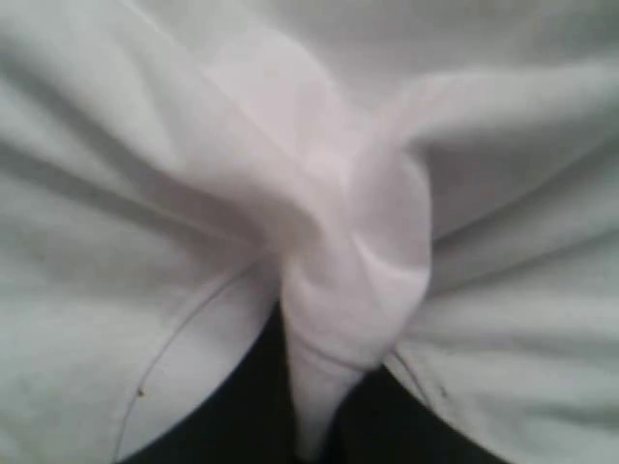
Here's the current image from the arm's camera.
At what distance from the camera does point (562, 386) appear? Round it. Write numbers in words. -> Twelve centimetres
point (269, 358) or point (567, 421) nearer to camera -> Point (269, 358)
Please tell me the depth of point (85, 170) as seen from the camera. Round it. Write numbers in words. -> Eleven centimetres
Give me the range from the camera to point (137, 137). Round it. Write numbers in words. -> Ten centimetres
